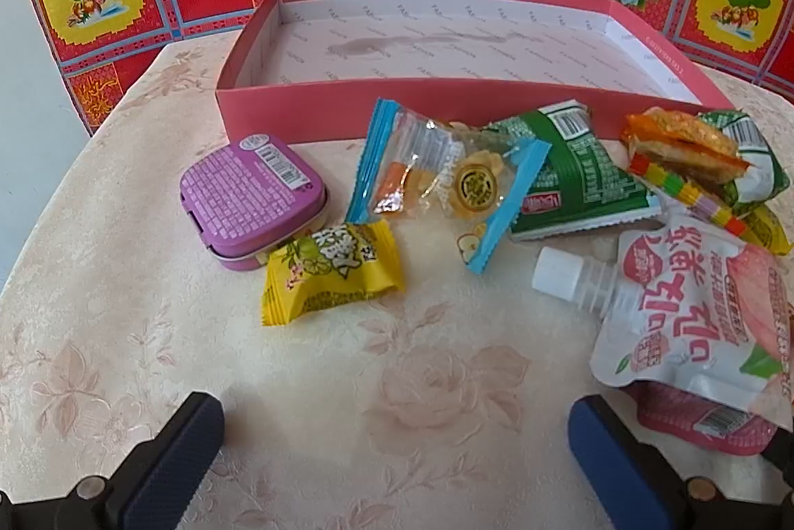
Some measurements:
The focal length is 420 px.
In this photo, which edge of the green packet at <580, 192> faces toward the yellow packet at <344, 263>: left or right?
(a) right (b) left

b

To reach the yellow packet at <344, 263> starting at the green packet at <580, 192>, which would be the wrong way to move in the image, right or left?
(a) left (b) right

b

